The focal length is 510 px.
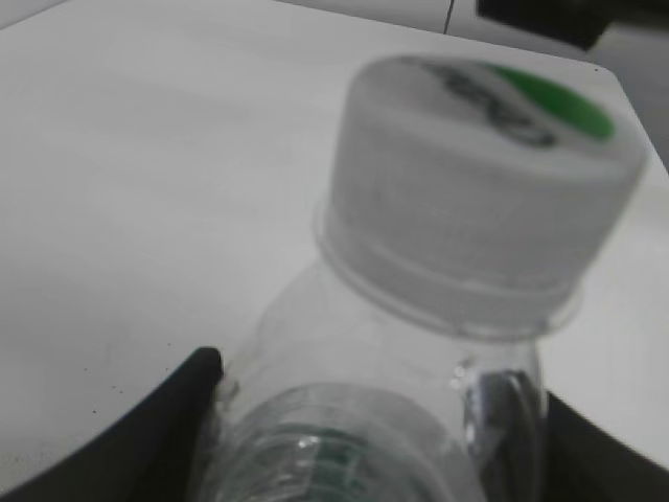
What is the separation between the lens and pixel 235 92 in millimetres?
462

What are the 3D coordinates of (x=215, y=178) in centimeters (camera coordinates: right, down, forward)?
(-8.2, -3.9, 35.7)

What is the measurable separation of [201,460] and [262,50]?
50.3 centimetres

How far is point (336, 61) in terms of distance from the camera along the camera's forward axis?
1.782 feet

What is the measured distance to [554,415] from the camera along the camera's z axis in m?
0.089

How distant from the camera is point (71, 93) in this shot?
1.399 feet

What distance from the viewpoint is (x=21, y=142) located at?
36.5 cm

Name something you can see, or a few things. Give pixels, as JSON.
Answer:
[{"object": "cap", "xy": [483, 200]}, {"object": "bottle", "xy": [387, 419]}]

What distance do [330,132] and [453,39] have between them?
0.304 metres

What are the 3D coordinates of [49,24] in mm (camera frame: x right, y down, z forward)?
(-291, -214, 530)

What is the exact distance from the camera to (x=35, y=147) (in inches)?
14.24

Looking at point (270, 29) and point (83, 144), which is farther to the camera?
point (270, 29)

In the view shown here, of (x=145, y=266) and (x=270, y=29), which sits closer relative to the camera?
(x=145, y=266)

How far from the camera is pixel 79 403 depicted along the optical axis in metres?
0.222

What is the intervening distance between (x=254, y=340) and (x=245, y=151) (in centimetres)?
17.8

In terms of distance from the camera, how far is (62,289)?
0.880 feet

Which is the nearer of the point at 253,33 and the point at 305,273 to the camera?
the point at 305,273

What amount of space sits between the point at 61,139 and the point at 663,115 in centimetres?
66.9
